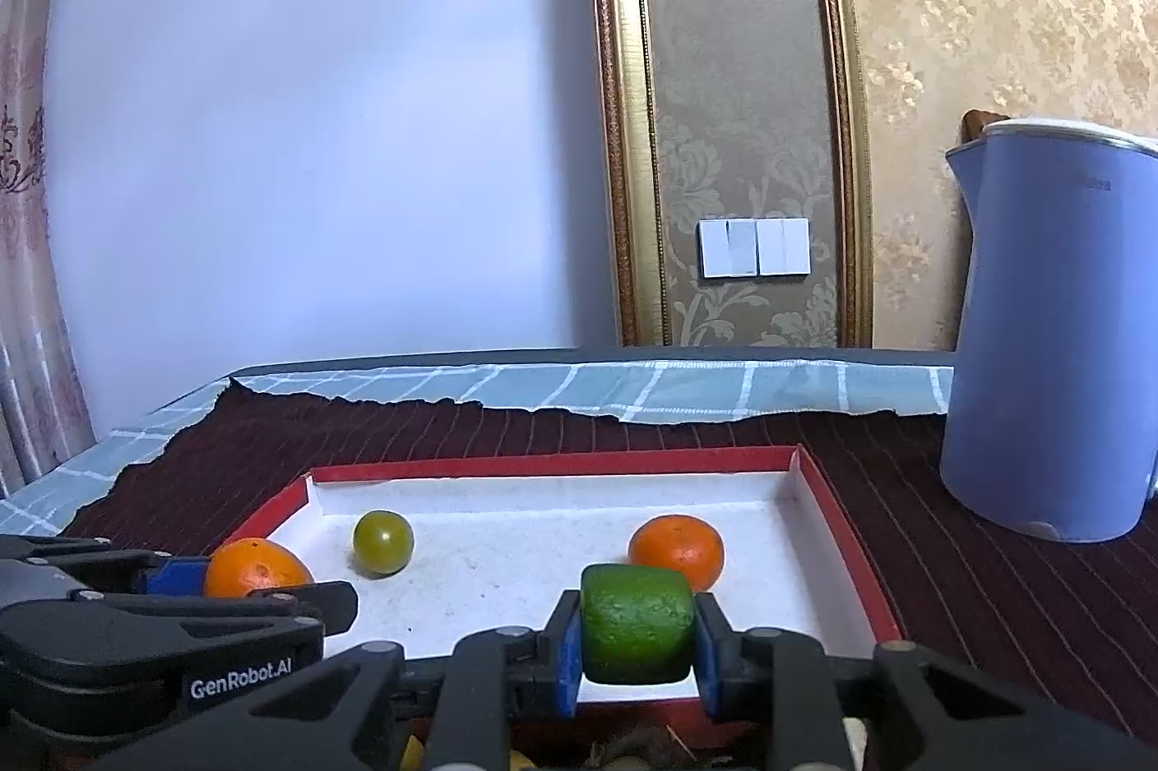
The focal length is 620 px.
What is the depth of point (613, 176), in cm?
82.2
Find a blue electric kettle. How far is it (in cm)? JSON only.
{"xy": [1062, 413], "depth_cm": 26.7}
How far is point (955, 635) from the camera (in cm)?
23.0
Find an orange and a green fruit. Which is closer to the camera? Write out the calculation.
Orange: pixel (683, 543), depth ~ 26.2 cm
Green fruit: pixel (637, 614), depth ~ 12.5 cm
Compare the depths: 12.5 < 26.2
Closer to the camera: green fruit
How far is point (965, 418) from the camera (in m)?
0.330
